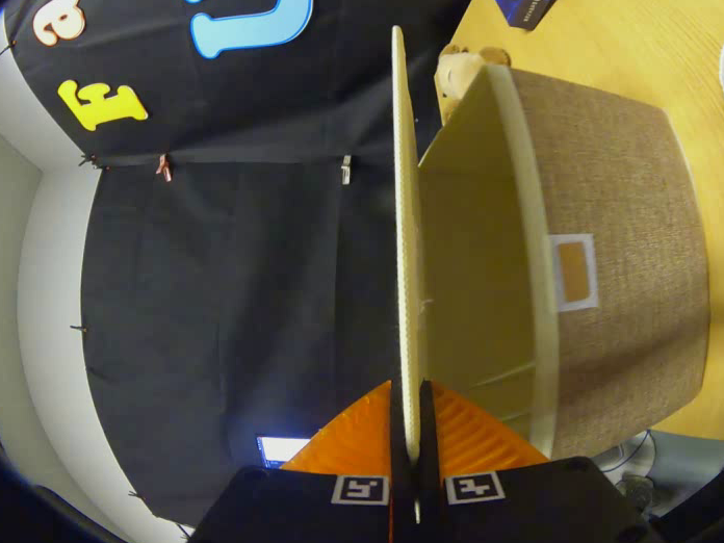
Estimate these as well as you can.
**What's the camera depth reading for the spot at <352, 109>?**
95.9 cm, roughly.

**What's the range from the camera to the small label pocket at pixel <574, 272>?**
That's 13.9 cm.

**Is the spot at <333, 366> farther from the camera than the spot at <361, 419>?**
yes

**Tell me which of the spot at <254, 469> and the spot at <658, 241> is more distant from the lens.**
I think the spot at <658, 241>.

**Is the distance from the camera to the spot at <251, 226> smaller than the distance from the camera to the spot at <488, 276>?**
no

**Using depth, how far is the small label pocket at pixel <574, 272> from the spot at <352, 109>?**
I get 101.4 cm.

